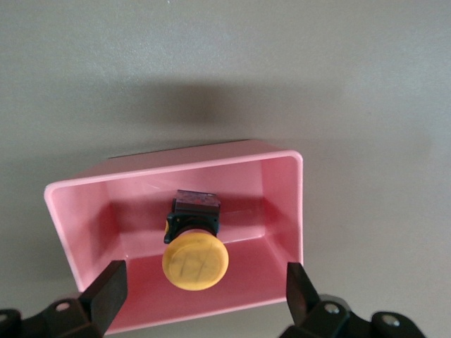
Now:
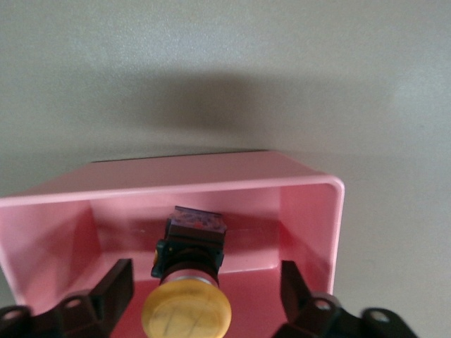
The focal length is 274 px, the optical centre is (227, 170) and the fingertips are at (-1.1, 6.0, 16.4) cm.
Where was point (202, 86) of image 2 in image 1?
[193, 91]
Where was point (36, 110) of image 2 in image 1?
[61, 119]
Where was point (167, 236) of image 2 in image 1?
[174, 210]
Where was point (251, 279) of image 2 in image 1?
[245, 247]
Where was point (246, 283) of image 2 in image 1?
[241, 250]
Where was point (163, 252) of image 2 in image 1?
[172, 222]
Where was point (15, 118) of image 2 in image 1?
[45, 127]
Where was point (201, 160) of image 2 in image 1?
[197, 149]
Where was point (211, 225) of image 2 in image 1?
[208, 201]
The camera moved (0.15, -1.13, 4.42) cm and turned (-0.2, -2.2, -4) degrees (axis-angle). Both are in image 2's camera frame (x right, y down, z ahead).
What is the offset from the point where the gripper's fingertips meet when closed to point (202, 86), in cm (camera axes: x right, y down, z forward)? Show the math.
Same point in image 1: (193, 91)
Lens distortion: small
Without the rotation = (193, 91) rotated by (0.2, 2.2, 4) degrees = (209, 88)
Disparity in x = 209 − 202 = 7 px, too small to triangulate
Depth by eye ≈ 16.4 cm
Right of the camera = (x − centre x) × depth / focal length = (202 − 227) × 16.4 / 274 = -1.5 cm
Down from the camera = (y − centre y) × depth / focal length = (86 − 170) × 16.4 / 274 = -5.0 cm
Offset = (right, down, depth) − fingertips = (-1.5, -5.0, 16.4) − (-1.1, 6.0, 16.4) = (-0.4, -11.0, 0.0) cm
Between the fingers? no
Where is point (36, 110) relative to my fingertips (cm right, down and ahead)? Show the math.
Same point in image 1: (61, 119)
Lens distortion: small
Without the rotation = (61, 119) rotated by (0.2, 2.2, 4) degrees = (79, 108)
Disparity in x = 79 − 36 = 43 px
Pixels from centre = 79 − 227 = -148 px
Depth = (focal length × move right − pixels from centre × move ahead) / disparity = (274 × 0.15 − (-148) × 4.42) / 43 = (41.1 − (-654.16)) / 43 = 695.26 / 43 = 16.2 cm
Right of the camera ≈ -11.5 cm
Down from the camera ≈ -3.6 cm
Offset = (right, down, depth) − fingertips = (-11.5, -3.6, 16.2) − (-1.1, 6.0, 16.4) = (-10.4, -9.6, -0.2) cm
Between the fingers? no
